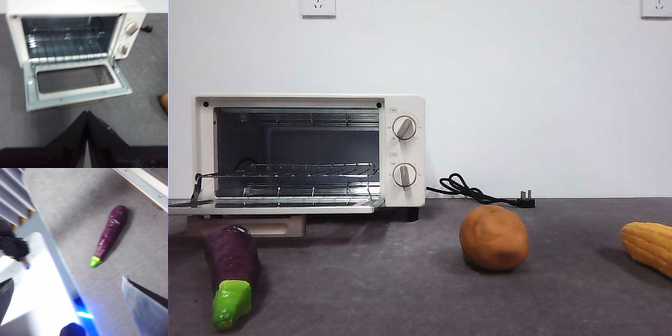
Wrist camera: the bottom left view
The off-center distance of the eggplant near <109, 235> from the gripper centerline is 9.5 cm to the right.
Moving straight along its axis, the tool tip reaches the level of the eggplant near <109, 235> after 25.2 cm.
